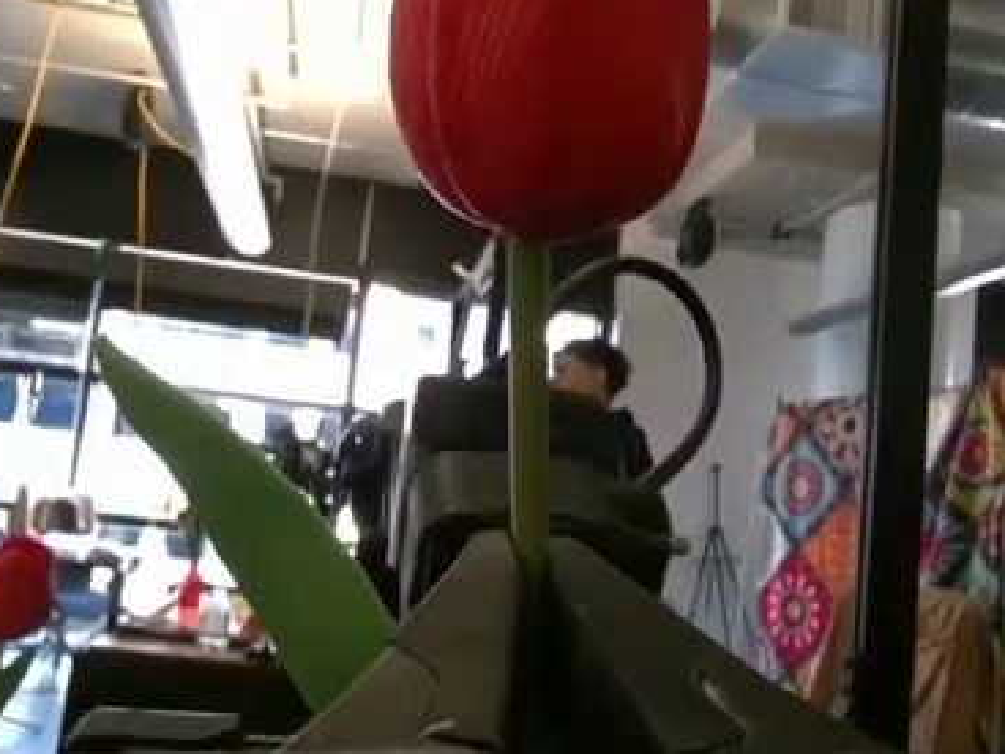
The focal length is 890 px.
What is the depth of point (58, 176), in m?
4.630
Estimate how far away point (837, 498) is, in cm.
315.8
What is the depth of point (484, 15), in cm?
8.9
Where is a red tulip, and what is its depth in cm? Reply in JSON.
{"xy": [550, 50], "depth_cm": 8.8}
